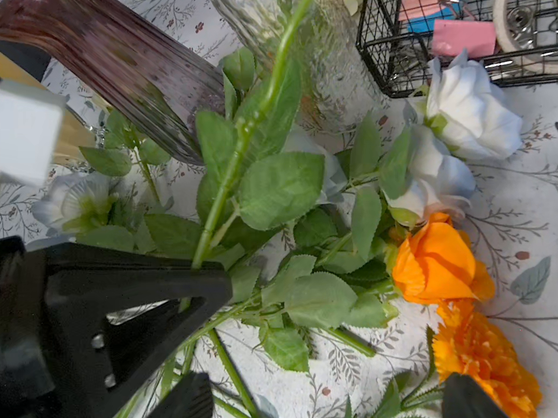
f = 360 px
<question>Report the depth value at the point at (345, 126). [millimeters]</question>
<answer>Roughly 323 mm.</answer>
<question>Report the depth value at the point at (177, 74). [millimeters]</question>
<answer>Roughly 347 mm.</answer>
<question>Report the depth value at the point at (255, 350). [millimeters]</question>
<answer>Roughly 318 mm.</answer>
<question>Report the depth value at the point at (35, 304). [millimeters]</question>
<answer>Roughly 152 mm.</answer>
